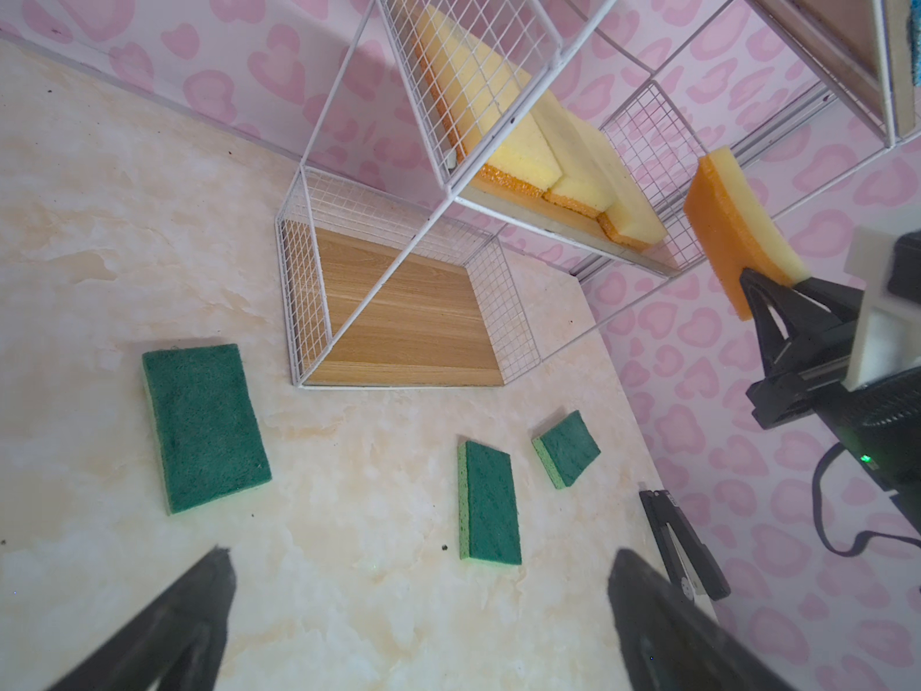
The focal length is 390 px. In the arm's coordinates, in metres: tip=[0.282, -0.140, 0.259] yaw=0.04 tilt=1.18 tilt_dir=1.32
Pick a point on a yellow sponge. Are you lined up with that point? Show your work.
Yellow sponge: pixel (732, 224)
Spot straight below the gripper: (199, 622)
Offset right in the picture ≈ 0.245 m
Offset up in the picture ≈ 0.227 m
Picture right, in the arm's axes = (cos(yaw), sin(yaw)) = (cos(0.04), sin(0.04)) = (0.999, 0.040)
Picture up, in the arm's axes = (-sin(yaw), cos(yaw)) = (-0.040, 0.999)
Move = offset right * picture right + offset up * picture up = 0.245 * (0.999, 0.040) + 0.227 * (-0.040, 0.999) = (0.236, 0.237) m
New position = tip + move = (0.282, -0.140) + (0.236, 0.237) = (0.518, 0.097) m
Distance to move = sqrt(0.236^2 + 0.237^2) = 0.334 m
Lined up (within 0.02 m)? 0.334 >= 0.02, so no
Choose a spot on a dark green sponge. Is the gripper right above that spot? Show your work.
Dark green sponge: pixel (488, 502)
Spot straight below the gripper: (199, 622)
Offset right in the picture ≈ 0.255 m
Offset up in the picture ≈ 0.106 m
Picture right, in the arm's axes = (cos(yaw), sin(yaw)) = (cos(0.04), sin(0.04)) = (0.999, 0.040)
Picture up, in the arm's axes = (-sin(yaw), cos(yaw)) = (-0.040, 0.999)
Move = offset right * picture right + offset up * picture up = 0.255 * (0.999, 0.040) + 0.106 * (-0.040, 0.999) = (0.251, 0.116) m
New position = tip + move = (0.282, -0.140) + (0.251, 0.116) = (0.533, -0.024) m
Distance to move = sqrt(0.251^2 + 0.116^2) = 0.277 m
Lined up (within 0.02 m)? 0.277 >= 0.02, so no
